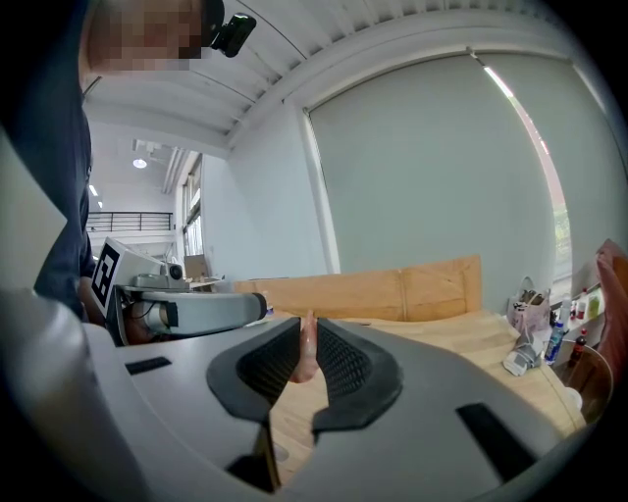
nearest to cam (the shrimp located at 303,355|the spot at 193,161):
the shrimp located at 303,355
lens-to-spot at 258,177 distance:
141.0 cm
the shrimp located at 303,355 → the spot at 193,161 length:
710.7 cm
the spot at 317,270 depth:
104.8 cm
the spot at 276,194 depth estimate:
126.4 cm
